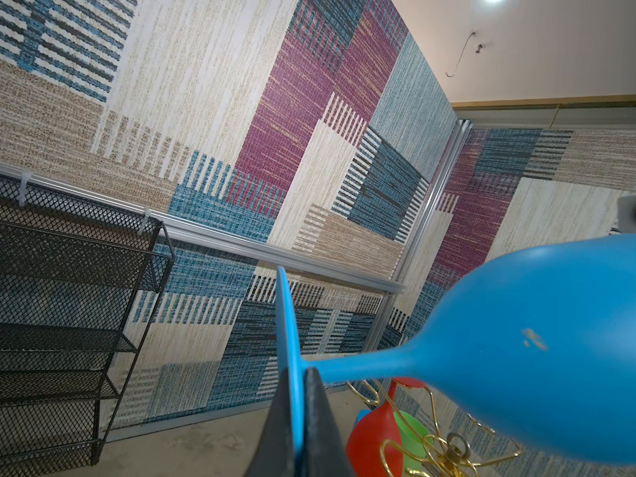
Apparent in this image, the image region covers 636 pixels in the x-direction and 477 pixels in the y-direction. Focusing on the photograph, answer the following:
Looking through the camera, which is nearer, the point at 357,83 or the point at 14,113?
the point at 14,113

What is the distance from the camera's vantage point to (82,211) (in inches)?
13.19

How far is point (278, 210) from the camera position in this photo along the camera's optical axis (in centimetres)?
57.9

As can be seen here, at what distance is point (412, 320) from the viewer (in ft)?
3.042

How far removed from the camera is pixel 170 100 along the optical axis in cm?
38.6

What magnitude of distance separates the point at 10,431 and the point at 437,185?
3.589ft

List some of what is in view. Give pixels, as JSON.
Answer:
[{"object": "blue wine glass", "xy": [554, 351]}, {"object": "red glass", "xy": [372, 437]}]

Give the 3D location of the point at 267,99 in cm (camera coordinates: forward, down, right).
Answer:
(47.6, -23.7, -9.5)

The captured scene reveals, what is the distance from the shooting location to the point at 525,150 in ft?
2.614

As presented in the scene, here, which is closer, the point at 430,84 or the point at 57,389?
the point at 57,389

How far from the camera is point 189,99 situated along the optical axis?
0.401 meters

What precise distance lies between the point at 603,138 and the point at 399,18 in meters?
0.565

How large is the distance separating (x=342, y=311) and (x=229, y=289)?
40.7 cm

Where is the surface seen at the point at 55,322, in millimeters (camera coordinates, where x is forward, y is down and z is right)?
(384, 120, -400)

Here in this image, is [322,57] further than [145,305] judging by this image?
Yes

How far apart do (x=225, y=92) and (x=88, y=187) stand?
0.806ft

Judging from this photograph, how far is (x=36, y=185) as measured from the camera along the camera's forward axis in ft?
0.974

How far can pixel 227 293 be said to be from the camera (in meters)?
0.575
